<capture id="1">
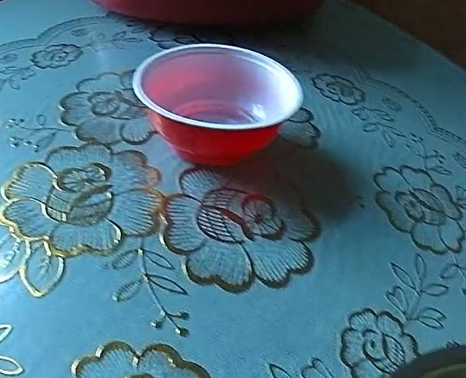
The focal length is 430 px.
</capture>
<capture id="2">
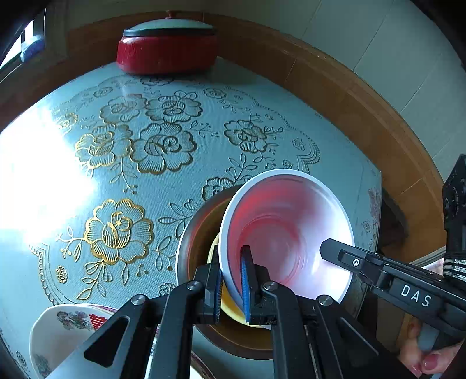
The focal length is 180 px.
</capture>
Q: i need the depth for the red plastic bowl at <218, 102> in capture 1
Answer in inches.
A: 14
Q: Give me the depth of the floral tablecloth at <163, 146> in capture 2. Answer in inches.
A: 10
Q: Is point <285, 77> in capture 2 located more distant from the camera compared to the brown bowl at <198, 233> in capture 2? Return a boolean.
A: True
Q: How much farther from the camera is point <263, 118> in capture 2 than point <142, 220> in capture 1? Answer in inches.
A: 3
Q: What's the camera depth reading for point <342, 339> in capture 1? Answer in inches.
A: 9
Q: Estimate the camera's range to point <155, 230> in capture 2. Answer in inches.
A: 8
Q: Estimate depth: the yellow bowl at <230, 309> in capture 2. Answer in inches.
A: 5
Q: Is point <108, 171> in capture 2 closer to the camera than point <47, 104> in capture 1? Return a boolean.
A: True
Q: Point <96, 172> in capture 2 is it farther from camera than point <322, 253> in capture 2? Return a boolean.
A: True
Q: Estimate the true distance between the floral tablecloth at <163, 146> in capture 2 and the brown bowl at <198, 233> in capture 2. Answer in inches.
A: 7
